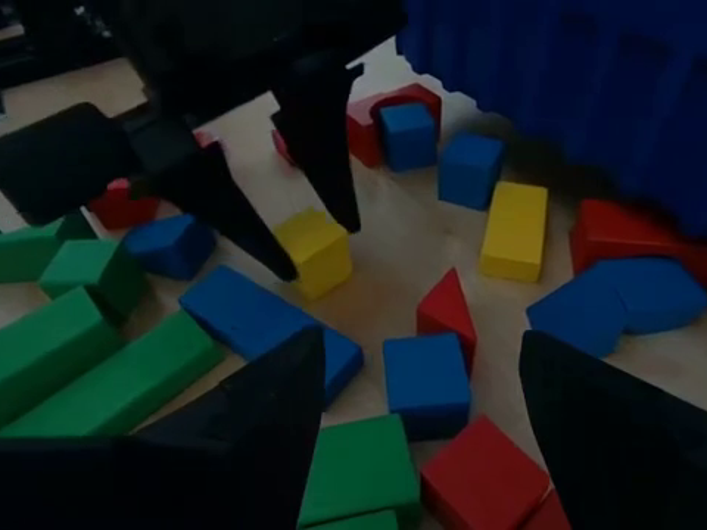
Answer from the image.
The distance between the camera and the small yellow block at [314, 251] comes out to 0.227 meters.
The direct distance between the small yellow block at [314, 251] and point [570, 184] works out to 0.168 meters.
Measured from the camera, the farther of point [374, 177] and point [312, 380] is point [374, 177].
